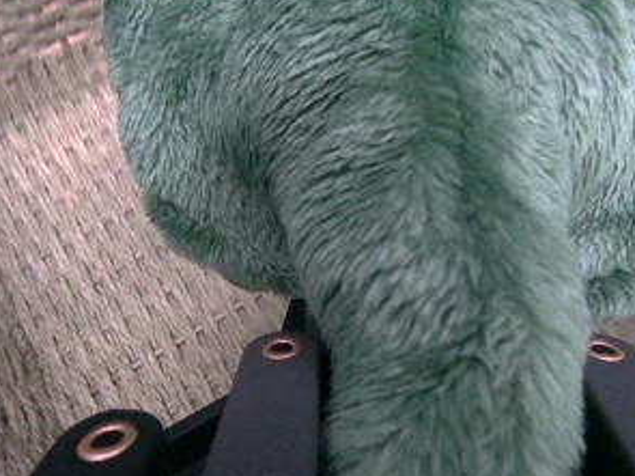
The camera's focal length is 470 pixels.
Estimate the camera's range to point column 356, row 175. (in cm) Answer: 7 cm
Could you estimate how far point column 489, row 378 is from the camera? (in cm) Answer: 6 cm
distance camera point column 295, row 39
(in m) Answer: 0.07 m
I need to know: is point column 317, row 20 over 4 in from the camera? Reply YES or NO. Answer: NO
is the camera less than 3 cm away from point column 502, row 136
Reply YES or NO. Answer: NO
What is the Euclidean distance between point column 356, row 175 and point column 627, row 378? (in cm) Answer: 5 cm
